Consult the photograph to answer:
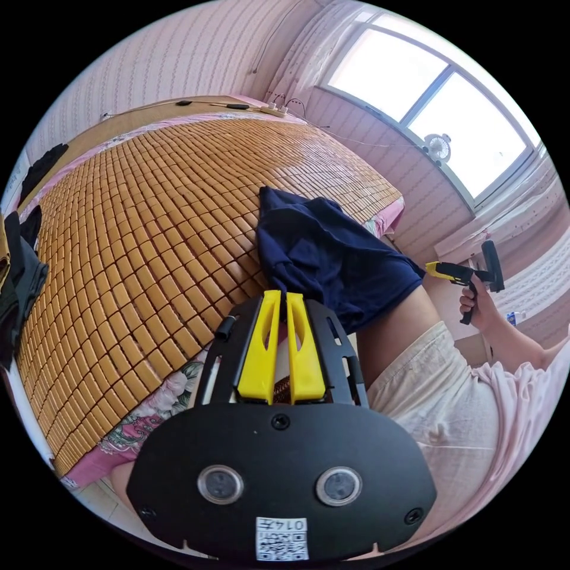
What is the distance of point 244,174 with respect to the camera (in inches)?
16.31

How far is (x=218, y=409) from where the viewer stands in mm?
47

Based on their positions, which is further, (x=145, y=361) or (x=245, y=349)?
(x=145, y=361)

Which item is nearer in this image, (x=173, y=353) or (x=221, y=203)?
(x=173, y=353)

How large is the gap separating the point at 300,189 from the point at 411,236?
69.72 inches

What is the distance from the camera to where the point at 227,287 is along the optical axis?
274 mm

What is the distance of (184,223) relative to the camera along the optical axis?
11.31 inches

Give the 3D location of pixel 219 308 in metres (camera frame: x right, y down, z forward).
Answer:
(-0.109, 0.028, 0.255)

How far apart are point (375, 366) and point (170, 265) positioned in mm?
450

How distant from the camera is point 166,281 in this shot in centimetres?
23.8

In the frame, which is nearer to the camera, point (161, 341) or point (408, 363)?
point (161, 341)

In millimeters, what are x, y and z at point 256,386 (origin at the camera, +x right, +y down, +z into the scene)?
(-13, 40, 63)

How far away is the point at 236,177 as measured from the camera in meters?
0.398

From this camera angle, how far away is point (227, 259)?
0.294m

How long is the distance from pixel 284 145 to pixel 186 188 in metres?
0.567

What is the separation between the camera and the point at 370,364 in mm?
323

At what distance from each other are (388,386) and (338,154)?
1.181 meters

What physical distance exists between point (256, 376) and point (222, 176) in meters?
0.508

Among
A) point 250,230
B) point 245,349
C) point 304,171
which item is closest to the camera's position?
point 245,349

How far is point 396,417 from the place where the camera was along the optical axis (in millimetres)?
192

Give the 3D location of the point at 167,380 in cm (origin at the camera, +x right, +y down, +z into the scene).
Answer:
(-17.6, 13.1, 18.7)

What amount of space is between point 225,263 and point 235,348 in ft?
0.795

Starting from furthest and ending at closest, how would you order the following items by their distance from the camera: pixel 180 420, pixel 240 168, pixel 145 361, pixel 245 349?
pixel 240 168 → pixel 145 361 → pixel 245 349 → pixel 180 420
